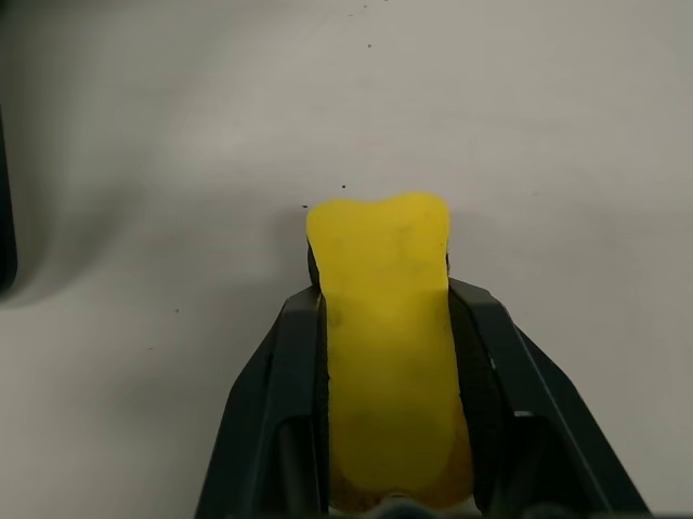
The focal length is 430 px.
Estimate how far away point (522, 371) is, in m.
0.066
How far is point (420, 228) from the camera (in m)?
0.099
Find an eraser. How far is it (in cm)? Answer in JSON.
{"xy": [379, 254], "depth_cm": 9.4}
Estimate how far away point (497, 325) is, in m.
0.075
